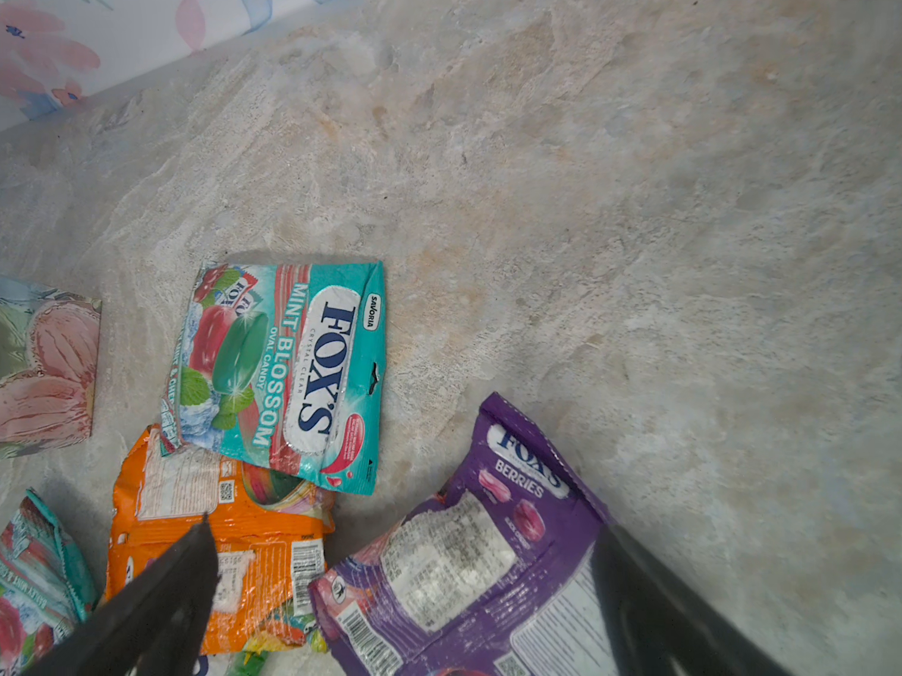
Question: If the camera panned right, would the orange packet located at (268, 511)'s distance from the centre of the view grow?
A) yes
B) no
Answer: A

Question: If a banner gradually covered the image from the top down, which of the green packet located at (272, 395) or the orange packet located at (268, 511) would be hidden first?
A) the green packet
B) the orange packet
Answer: A

